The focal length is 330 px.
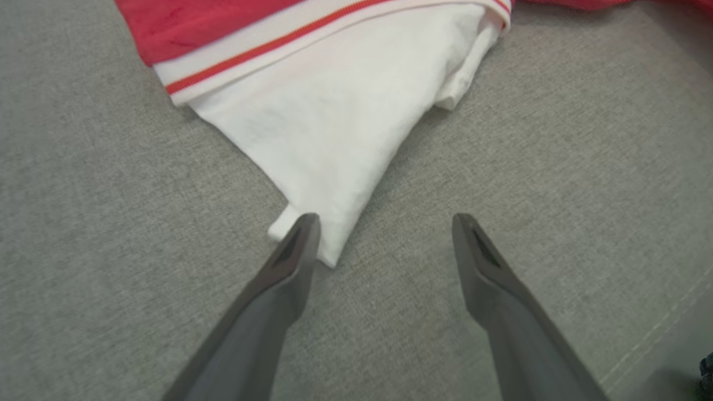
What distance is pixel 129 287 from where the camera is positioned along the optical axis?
10.8 cm

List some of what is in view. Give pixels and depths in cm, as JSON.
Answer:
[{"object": "white sleeve", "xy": [342, 129], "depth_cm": 11.1}]

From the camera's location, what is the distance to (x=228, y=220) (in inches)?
4.63

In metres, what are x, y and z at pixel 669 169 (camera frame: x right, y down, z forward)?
(0.136, -0.014, 0.133)

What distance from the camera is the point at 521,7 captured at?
0.167 metres

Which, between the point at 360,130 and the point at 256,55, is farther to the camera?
the point at 256,55

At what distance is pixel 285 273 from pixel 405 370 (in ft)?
0.172

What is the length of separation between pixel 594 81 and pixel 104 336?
21.6 centimetres

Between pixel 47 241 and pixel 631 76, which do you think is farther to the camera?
pixel 631 76

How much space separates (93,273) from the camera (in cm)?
11.0

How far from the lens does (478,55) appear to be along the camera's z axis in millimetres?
134

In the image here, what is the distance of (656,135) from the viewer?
0.455 feet

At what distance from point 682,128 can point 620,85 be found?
0.112 ft

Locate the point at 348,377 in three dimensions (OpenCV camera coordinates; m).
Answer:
(-0.002, 0.054, 0.100)

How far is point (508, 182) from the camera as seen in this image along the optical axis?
0.126 m

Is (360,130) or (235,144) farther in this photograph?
(235,144)

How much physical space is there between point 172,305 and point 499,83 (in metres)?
0.154

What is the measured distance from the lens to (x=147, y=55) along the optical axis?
0.399 feet
